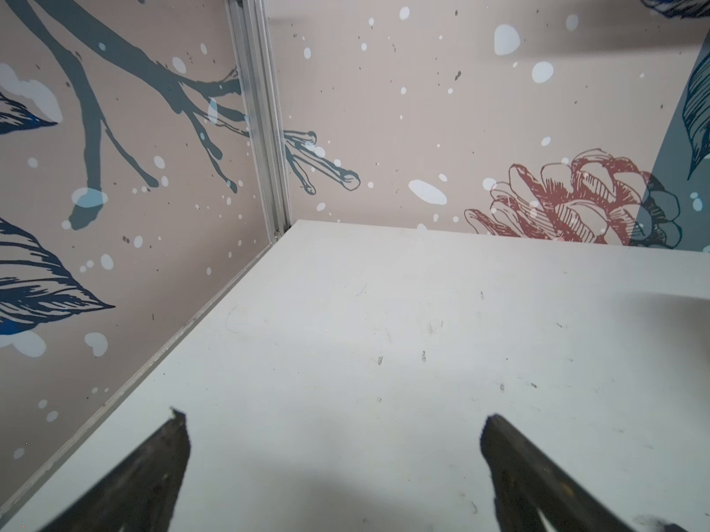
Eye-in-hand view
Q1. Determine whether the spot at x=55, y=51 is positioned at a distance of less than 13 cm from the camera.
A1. No.

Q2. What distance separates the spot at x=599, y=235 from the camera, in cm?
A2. 46.8

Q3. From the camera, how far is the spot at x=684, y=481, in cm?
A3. 20.1

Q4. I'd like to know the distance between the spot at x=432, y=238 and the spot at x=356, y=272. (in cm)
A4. 14.3

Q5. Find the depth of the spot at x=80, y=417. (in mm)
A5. 271

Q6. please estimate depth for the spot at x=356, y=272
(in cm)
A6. 39.5

